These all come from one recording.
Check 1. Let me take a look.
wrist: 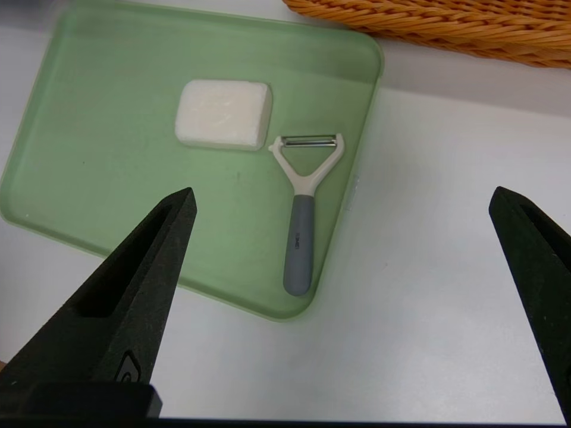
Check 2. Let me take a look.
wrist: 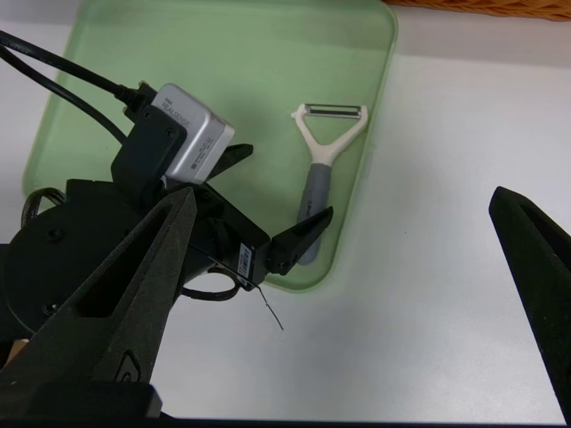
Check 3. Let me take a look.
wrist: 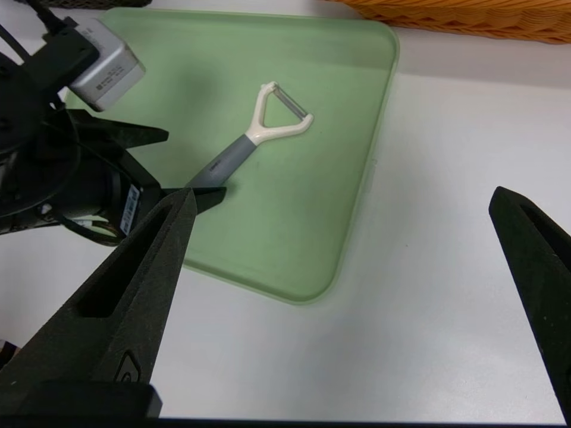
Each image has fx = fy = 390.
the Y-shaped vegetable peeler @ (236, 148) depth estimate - 37.1 cm
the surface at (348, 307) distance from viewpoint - 31.9 cm
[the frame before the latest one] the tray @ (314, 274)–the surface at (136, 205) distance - 16.5 cm
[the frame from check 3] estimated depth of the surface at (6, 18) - 57.3 cm
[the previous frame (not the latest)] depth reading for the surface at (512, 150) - 28.9 cm
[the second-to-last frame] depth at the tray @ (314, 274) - 32.7 cm
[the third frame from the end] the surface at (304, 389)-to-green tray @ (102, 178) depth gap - 9.3 cm
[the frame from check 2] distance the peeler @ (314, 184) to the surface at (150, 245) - 23.9 cm
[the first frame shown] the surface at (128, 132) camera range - 41.7 cm
